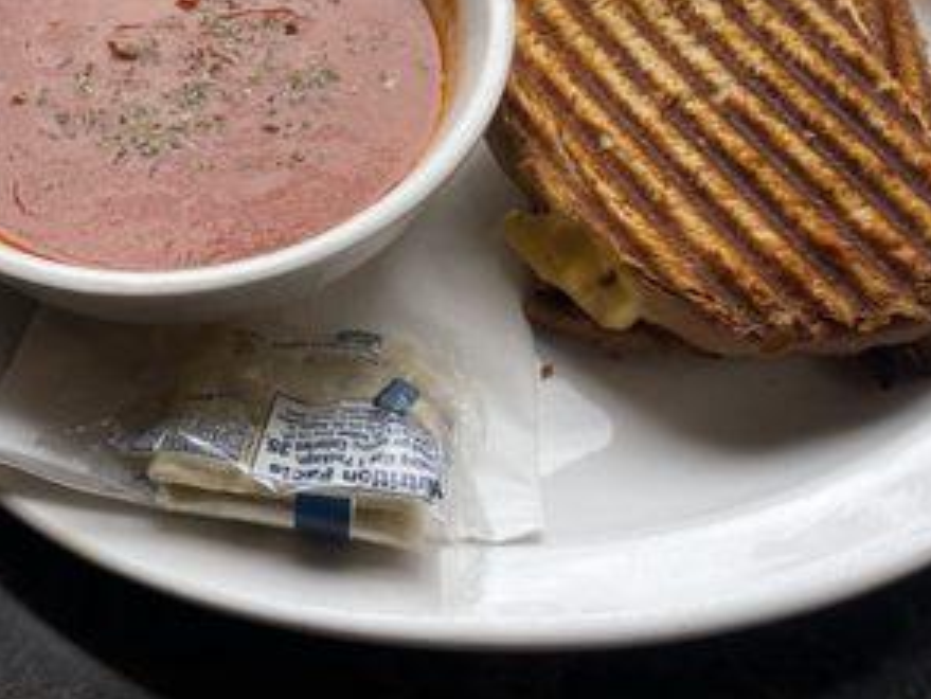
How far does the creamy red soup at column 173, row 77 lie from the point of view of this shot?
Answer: 18.5 in
